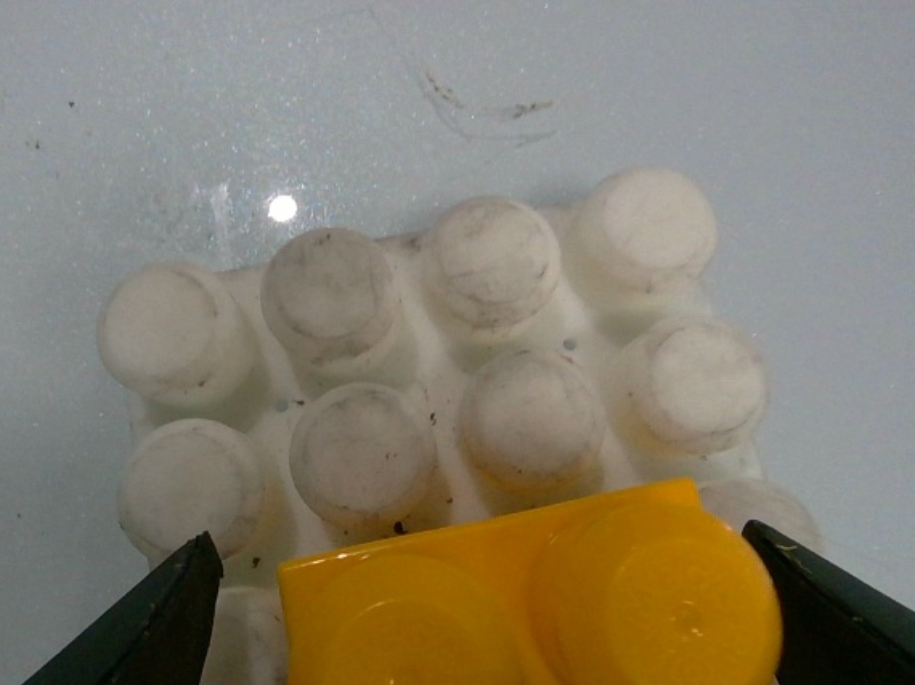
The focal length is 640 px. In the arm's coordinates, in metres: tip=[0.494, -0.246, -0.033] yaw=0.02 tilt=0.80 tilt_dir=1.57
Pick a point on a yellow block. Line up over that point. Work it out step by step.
Yellow block: at (530, 634)
Going straight down, the gripper lands at: (456, 528)
Gap right in the picture ≈ 0.009 m
Gap up in the picture ≈ -0.015 m
Picture right, in the arm's axes = (cos(yaw), sin(yaw)) = (cos(0.02), sin(0.02)) = (1.000, 0.020)
Picture up, in the arm's axes = (-sin(yaw), cos(yaw)) = (-0.020, 1.000)
Move = gap right × picture right + gap up × picture up = 0.009 × (1.000, 0.020) + (-0.015) × (-0.020, 1.000) = (0.009, -0.015) m
Target = tip + move = (0.494, -0.246) + (0.009, -0.015) = (0.503, -0.261) m
Length of the move = √(0.009² + (-0.015)²) = 0.017 m
Lined up to begin with (within 0.02 m)? 0.017 < 0.02, so yes
